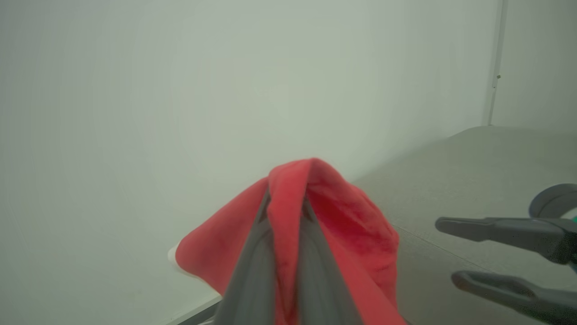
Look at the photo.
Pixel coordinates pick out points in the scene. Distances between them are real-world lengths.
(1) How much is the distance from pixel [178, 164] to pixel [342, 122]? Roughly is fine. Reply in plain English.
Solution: The direct distance between pixel [178, 164] and pixel [342, 122] works out to 57 cm.
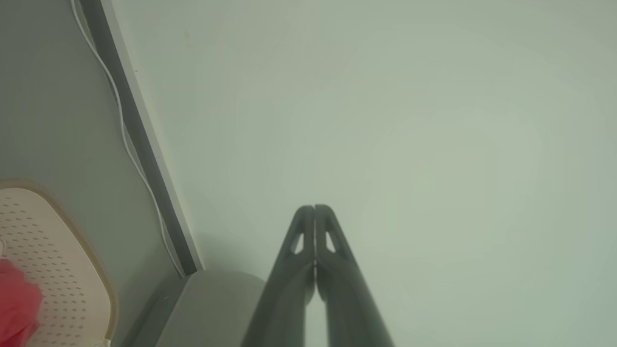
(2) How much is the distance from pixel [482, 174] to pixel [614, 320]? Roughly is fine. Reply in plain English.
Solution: The direct distance between pixel [482, 174] and pixel [614, 320] works out to 79 cm.
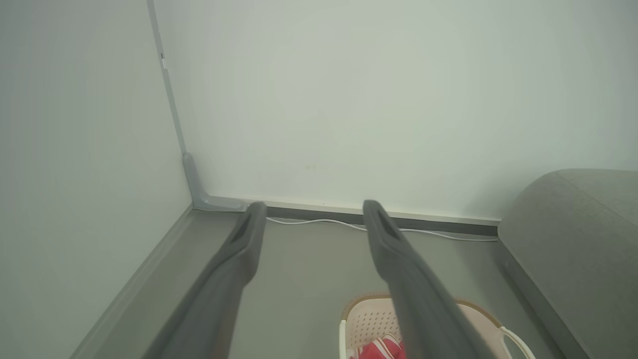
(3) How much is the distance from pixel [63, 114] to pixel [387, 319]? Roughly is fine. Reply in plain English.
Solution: The direct distance between pixel [63, 114] and pixel [387, 319] works out to 69 cm.
